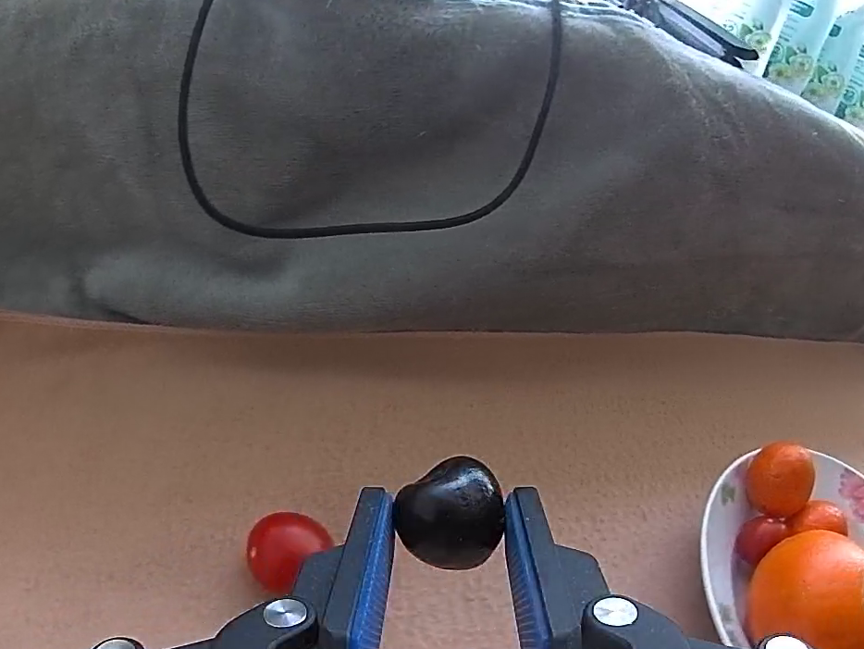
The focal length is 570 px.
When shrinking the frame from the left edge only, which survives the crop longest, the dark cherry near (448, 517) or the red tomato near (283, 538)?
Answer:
the dark cherry
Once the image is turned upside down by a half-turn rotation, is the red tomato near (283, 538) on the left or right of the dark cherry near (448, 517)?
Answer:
right
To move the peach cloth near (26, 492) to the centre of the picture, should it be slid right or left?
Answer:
right
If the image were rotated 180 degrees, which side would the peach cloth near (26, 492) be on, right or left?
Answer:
right
